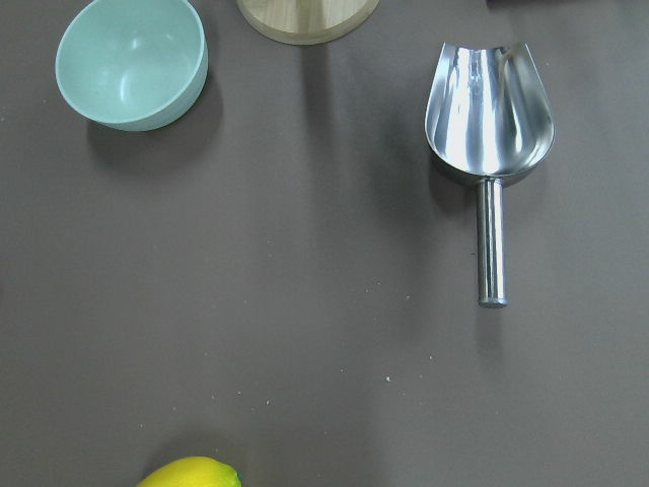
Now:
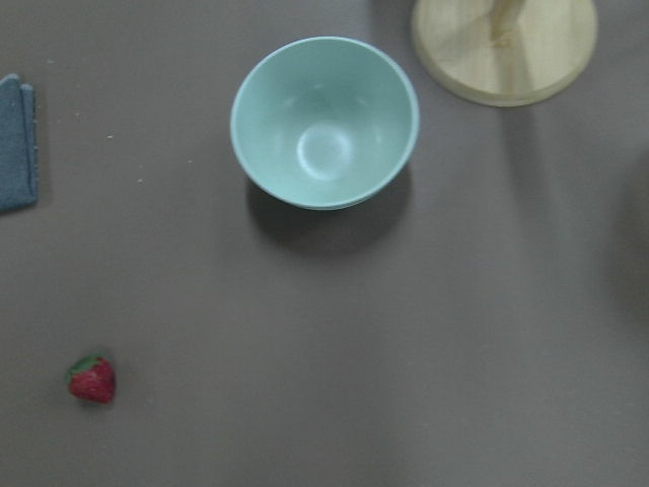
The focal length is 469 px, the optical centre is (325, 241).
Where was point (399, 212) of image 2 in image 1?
[209, 136]
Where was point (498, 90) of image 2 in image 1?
[296, 30]
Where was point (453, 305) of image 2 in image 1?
[247, 211]
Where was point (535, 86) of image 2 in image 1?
[327, 25]
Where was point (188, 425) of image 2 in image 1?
[24, 317]
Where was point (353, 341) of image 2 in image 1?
[163, 243]
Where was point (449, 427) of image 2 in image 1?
[235, 310]
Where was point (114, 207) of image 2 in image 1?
out of view
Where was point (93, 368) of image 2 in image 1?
out of view
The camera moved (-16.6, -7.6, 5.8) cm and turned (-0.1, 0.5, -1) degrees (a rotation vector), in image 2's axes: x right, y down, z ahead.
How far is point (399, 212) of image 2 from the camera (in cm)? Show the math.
In image 1: (209, 136)
Lens distortion: small
Without the rotation = (209, 136) rotated by (0.1, -0.5, 1) degrees = (206, 133)
Parallax in x = 206 - 399 = -193 px
Pixels from centre = 206 - 325 = -119 px
Depth = (focal length · move right - pixels from centre · move ahead) / parallax = (469 · (-16.6) - (-119) · 5.8) / (-193) = (-7785.4 - (-690.2)) / (-193) = -7095.2 / (-193) = 36.8 cm
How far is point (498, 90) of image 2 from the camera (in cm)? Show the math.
In image 1: (296, 30)
Lens distortion: small
Without the rotation = (296, 30) rotated by (0.1, -0.5, 1) degrees = (296, 28)
Parallax in x = 296 - 498 = -202 px
Pixels from centre = 296 - 325 = -29 px
Depth = (focal length · move right - pixels from centre · move ahead) / parallax = (469 · (-16.6) - (-29) · 5.8) / (-202) = (-7785.4 - (-168.2)) / (-202) = -7617.2 / (-202) = 37.7 cm
